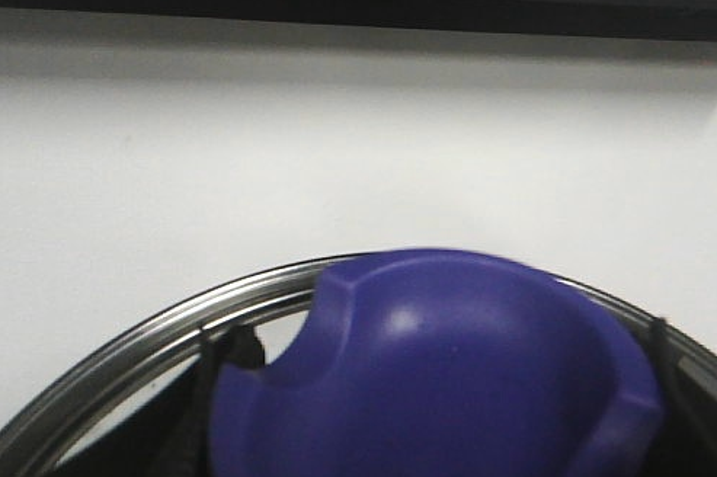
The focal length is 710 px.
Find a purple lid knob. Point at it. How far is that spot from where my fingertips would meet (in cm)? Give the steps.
Where the fingertips would meet: pixel (437, 380), depth ≈ 11.6 cm
Purple lid knob: pixel (457, 405), depth ≈ 11.0 cm
Ahead = object depth - fingertip depth = 11.0 - 11.6 = -0.6 cm
Right of the fingertips ≈ 0.3 cm
Down from the fingertips ≈ 0.2 cm
Total distance = sqrt(ahead^2 + right^2 + down^2) = sqrt((-0.6)^2 + 0.3^2 + 0.2^2) = 0.7 cm
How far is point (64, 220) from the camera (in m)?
0.364
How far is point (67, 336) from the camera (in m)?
0.387
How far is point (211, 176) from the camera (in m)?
0.379
